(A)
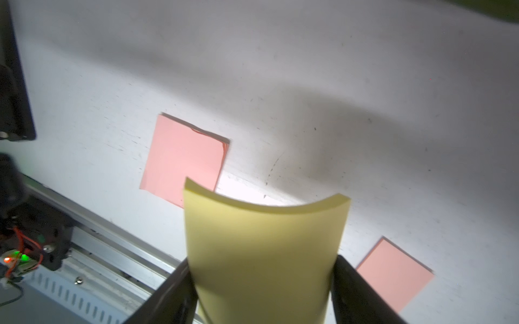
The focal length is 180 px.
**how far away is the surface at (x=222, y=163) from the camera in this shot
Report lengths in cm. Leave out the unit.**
17.6

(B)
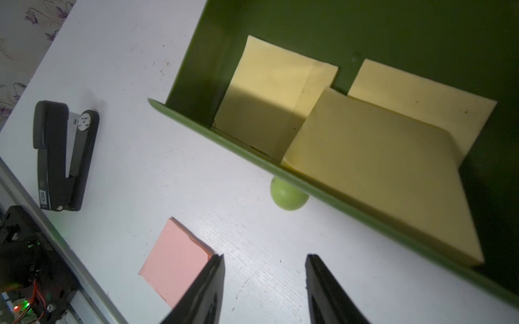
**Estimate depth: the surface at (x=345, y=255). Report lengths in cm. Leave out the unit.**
18.4

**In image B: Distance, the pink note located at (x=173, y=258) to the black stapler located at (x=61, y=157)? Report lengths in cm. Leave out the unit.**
21.9

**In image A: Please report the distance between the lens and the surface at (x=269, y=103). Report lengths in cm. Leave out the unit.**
16.2

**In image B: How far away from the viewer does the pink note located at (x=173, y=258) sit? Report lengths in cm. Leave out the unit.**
22.9

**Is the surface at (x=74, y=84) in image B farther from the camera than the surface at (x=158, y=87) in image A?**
Yep

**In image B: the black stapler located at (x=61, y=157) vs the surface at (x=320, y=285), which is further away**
black stapler located at (x=61, y=157)

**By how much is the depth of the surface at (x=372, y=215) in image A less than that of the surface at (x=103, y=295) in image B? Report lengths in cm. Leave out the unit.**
8.7

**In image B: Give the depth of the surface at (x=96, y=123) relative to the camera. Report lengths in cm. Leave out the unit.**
29.4

